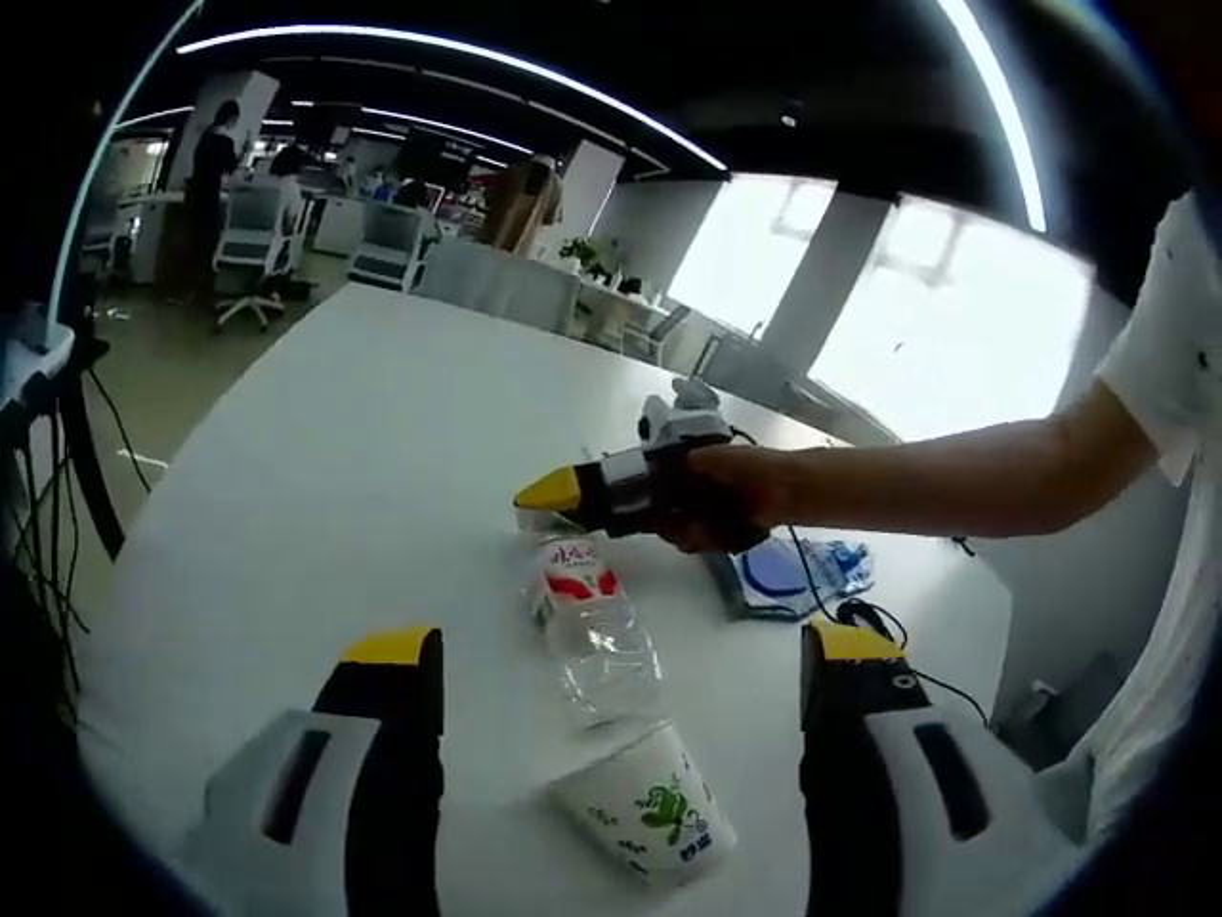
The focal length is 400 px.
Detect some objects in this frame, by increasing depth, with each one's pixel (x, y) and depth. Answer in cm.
1. clear plastic bottle: [610, 663]; 21.5 cm
2. blue plastic package: [770, 577]; 41.6 cm
3. office chair: [459, 272]; 92.1 cm
4. office chair: [526, 291]; 104.4 cm
5. office chair: [388, 251]; 200.9 cm
6. office chair: [730, 363]; 234.1 cm
7. office chair: [852, 423]; 245.0 cm
8. office chair: [646, 344]; 305.9 cm
9. green potted plant: [579, 251]; 334.1 cm

